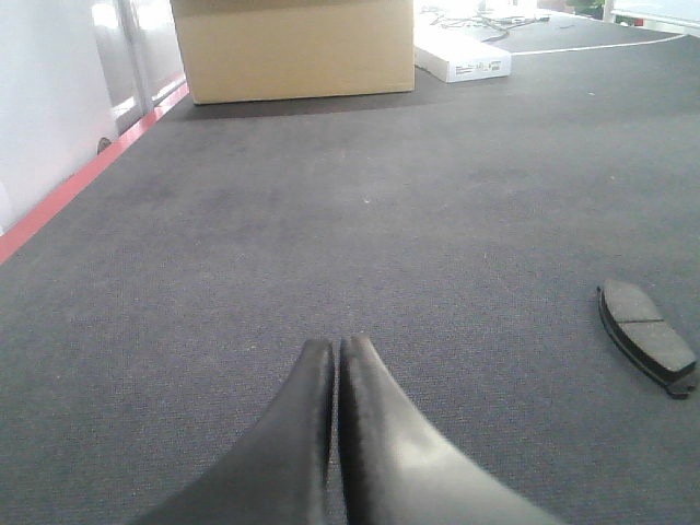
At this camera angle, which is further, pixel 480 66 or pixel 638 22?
pixel 638 22

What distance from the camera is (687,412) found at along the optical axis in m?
0.309

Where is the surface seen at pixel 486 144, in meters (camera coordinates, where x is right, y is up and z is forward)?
(0.209, 0.131, 0.757)

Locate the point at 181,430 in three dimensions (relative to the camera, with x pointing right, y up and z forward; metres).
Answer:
(-0.093, -0.115, 0.325)

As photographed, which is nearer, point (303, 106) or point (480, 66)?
point (303, 106)

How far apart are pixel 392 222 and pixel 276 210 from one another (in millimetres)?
135

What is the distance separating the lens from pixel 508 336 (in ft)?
1.244

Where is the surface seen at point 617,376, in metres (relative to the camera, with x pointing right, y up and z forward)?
(0.174, -0.086, 0.338)

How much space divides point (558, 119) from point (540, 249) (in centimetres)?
43.8

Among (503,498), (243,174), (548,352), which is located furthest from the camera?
(243,174)

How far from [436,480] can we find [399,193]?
562 mm

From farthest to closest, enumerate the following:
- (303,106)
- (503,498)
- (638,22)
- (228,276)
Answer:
(638,22), (303,106), (228,276), (503,498)

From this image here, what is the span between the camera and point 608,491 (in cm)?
27.1

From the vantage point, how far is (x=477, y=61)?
1134 millimetres

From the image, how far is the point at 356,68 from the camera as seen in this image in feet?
3.543

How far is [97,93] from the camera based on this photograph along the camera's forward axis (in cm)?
93.7

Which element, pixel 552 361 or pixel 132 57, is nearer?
pixel 552 361

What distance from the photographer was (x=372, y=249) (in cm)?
50.6

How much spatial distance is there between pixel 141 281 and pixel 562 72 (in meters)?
1.002

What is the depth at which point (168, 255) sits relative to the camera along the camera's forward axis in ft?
1.721

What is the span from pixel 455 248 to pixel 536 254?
0.227 ft

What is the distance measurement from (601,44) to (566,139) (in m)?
0.855

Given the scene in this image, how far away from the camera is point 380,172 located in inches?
27.08
